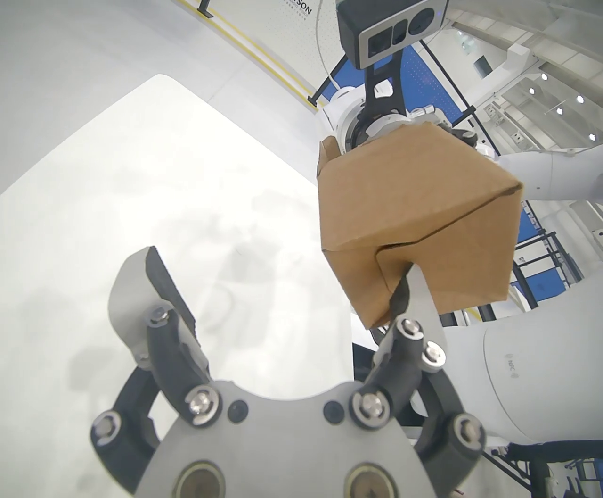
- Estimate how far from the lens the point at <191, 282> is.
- 0.33 metres
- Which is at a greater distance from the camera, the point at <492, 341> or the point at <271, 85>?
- the point at <271, 85>
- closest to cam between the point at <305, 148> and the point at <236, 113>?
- the point at <236, 113>
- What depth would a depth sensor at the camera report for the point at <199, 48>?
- 1.76 metres
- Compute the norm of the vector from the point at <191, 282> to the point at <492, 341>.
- 0.53 metres
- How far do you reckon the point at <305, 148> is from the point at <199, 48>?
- 1.18 metres
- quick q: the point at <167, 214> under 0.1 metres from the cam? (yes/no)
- no
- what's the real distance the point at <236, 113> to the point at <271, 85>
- 0.90 metres
